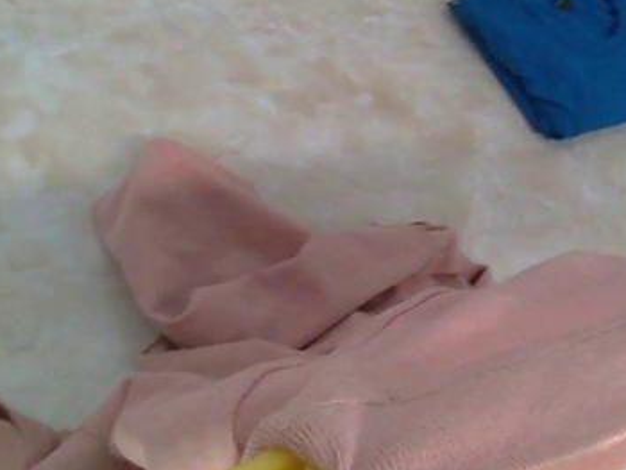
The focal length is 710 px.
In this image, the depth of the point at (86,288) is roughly 37 cm.
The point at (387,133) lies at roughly 51 cm from the camera.
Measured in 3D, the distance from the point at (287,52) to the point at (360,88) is 6 cm.
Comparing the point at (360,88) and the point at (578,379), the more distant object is the point at (360,88).
